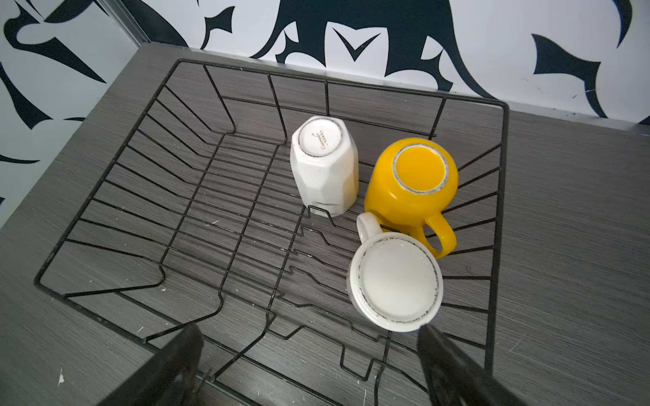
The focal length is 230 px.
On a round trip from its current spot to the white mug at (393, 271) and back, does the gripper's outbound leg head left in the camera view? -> no
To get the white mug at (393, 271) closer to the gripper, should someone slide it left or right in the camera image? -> left
